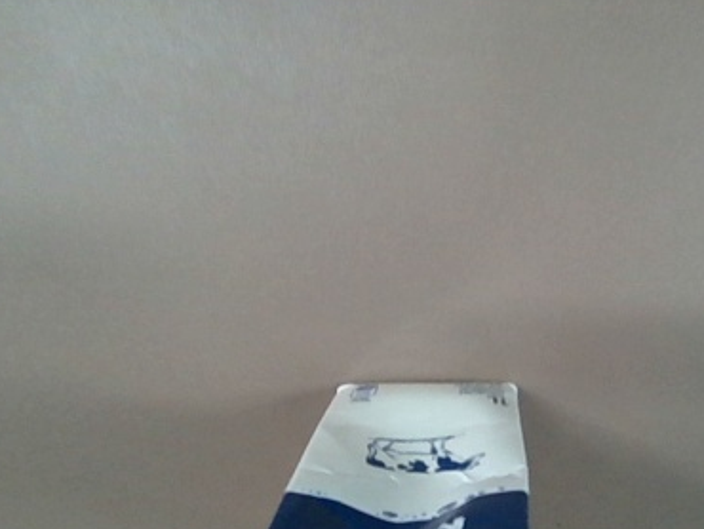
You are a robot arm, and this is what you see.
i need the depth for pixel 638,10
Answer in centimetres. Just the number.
27.2
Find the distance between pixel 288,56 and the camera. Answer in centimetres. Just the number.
29.6
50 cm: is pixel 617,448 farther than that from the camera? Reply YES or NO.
NO
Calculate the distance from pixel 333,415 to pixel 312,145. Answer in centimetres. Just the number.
10.6
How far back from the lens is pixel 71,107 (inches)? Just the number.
12.3
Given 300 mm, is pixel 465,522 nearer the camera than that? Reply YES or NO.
YES
